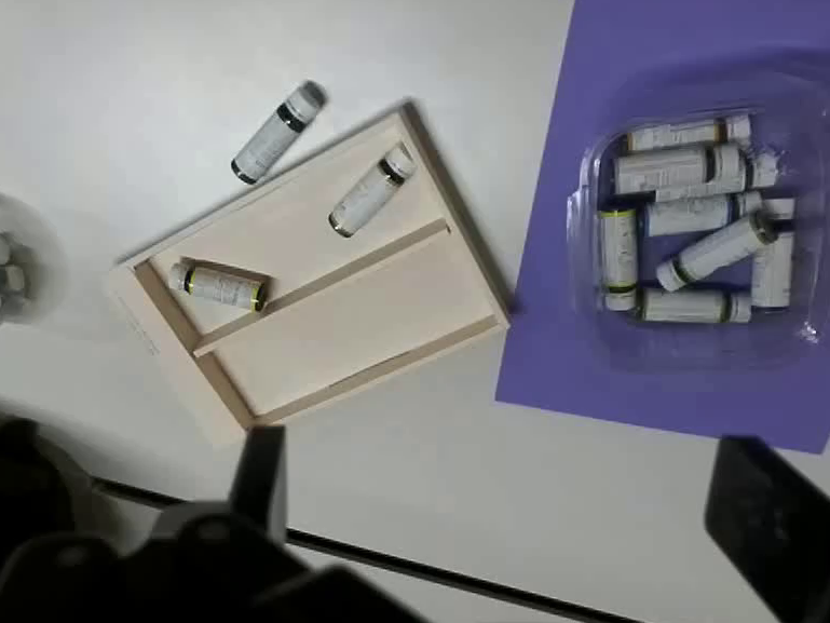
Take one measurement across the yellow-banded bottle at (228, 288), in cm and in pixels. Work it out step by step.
True size: about 8.1 cm
Opposite edges: (170, 273), (265, 298)
Size in pixels = sqrt((265 - 170)^2 + (298 - 273)^2) = 98 px
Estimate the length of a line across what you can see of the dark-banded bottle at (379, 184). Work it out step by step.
True size: about 7.8 cm
Opposite edges: (335, 230), (409, 154)
Size in pixels = sqrt((409 - 335)^2 + (230 - 154)^2) = 106 px
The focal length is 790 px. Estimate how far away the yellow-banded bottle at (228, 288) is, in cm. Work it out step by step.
Depth = focal length * true size / size in pixels = 790 * 8.1 / 98 = 65.3 cm
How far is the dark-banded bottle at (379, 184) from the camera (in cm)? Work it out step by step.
Depth = focal length * true size / size in pixels = 790 * 7.8 / 106 = 58.1 cm
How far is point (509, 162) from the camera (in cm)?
57.2
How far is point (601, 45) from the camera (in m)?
0.526
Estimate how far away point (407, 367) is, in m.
0.643
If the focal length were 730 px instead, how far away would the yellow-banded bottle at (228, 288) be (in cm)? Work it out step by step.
Depth = focal length * true size / size in pixels = 730 * 8.1 / 98 = 60.3 cm
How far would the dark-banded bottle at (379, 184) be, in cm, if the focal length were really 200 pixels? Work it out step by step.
Depth = focal length * true size / size in pixels = 200 * 7.8 / 106 = 14.7 cm
